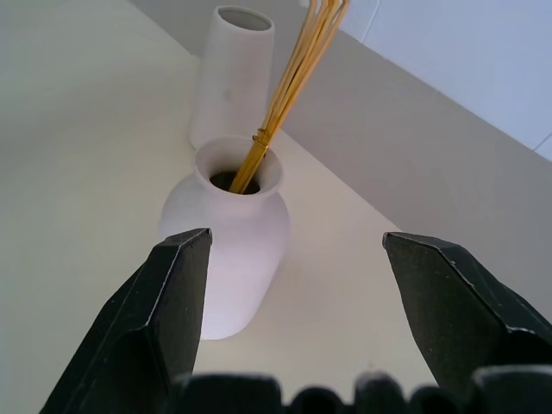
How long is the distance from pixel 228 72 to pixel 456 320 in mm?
288

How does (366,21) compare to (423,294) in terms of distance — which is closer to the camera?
(423,294)

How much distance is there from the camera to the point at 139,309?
6.2 centimetres

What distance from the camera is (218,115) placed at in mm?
336

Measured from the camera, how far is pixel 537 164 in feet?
1.942

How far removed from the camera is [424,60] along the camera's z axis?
0.657 metres

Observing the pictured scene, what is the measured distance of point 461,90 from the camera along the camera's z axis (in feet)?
2.084

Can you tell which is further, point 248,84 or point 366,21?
point 366,21

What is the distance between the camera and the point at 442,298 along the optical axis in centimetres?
7.3

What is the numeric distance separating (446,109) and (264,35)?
47.9cm

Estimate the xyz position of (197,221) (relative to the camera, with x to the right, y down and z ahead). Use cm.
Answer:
(-3.9, 0.8, 17.8)

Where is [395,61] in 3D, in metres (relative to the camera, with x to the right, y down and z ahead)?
(0.253, -0.295, 0.695)

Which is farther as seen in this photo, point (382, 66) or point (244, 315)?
point (382, 66)

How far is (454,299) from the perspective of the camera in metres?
0.069

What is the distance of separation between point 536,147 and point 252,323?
2.019 feet

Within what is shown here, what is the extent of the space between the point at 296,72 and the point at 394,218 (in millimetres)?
279

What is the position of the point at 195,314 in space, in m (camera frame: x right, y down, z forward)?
(-0.019, 0.027, 0.086)

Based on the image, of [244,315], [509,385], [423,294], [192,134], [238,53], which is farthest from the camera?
[192,134]

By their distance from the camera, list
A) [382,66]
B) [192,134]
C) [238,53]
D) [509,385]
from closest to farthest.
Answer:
1. [509,385]
2. [238,53]
3. [192,134]
4. [382,66]

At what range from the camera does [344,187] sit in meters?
0.407

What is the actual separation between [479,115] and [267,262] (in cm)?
61.8

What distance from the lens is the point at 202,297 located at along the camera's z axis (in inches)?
3.78

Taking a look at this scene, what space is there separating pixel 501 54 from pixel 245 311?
622 millimetres
